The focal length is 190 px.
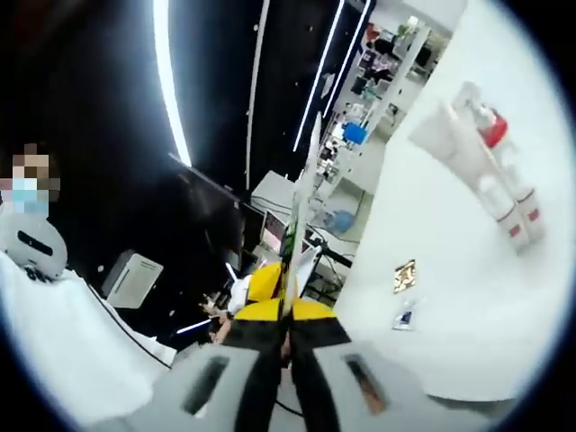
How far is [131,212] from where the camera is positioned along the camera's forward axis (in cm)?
183.1

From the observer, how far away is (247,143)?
3510 mm

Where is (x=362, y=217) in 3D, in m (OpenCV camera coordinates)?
(1.407, 0.044, 3.298)

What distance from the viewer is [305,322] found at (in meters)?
0.083

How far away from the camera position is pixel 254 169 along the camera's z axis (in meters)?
4.628

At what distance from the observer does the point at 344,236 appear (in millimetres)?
3727

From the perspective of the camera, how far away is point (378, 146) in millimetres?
2438

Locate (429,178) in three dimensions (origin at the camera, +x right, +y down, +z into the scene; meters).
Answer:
(0.371, -0.094, 0.377)

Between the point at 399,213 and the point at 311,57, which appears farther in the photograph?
the point at 311,57

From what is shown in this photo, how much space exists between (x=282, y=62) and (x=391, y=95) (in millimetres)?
2201

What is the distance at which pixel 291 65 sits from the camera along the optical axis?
2.951m

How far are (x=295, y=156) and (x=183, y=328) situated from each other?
19.279 feet

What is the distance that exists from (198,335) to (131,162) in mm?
4147

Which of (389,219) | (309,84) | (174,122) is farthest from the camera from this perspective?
(309,84)

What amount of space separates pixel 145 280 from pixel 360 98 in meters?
6.530

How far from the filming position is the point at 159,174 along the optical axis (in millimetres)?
1989

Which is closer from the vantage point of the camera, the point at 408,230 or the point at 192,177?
the point at 408,230
